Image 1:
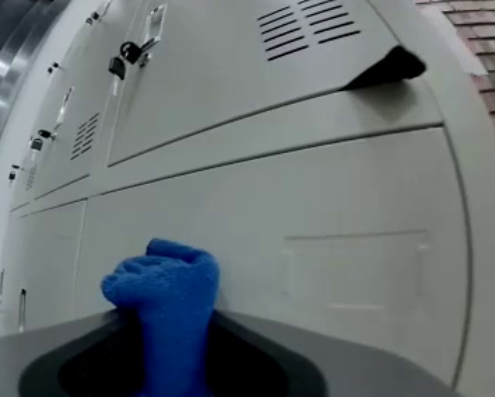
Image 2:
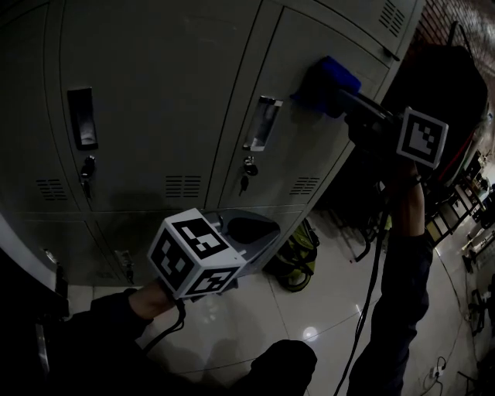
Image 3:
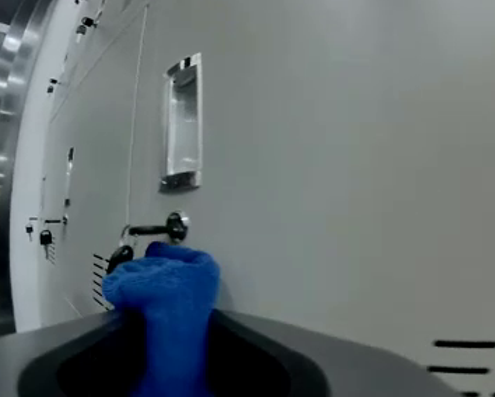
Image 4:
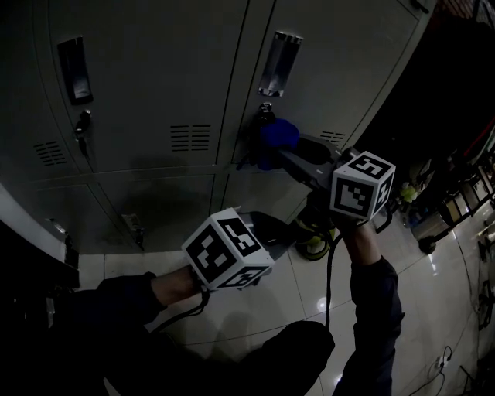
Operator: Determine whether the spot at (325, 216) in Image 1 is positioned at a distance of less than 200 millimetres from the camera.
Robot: Yes
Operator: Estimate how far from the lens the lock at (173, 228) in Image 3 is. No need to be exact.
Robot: ~136 millimetres
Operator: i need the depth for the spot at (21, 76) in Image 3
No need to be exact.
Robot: ~406 millimetres
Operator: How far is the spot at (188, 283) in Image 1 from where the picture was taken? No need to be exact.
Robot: ~89 millimetres
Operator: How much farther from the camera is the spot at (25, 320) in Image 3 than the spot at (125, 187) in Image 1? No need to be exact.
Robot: 196 millimetres
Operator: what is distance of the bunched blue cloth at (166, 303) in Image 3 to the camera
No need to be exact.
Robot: ~80 millimetres
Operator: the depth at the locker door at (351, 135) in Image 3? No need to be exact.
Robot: ~101 millimetres
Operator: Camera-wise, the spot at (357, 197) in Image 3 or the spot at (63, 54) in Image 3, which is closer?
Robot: The spot at (357, 197) in Image 3
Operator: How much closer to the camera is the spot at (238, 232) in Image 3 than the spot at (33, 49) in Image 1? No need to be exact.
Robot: 373 millimetres
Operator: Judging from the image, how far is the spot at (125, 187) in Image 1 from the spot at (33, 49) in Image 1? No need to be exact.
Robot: ~1060 millimetres
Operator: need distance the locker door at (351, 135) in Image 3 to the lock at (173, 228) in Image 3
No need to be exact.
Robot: ~116 millimetres
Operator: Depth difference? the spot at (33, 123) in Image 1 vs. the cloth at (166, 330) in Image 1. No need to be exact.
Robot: ~403 millimetres
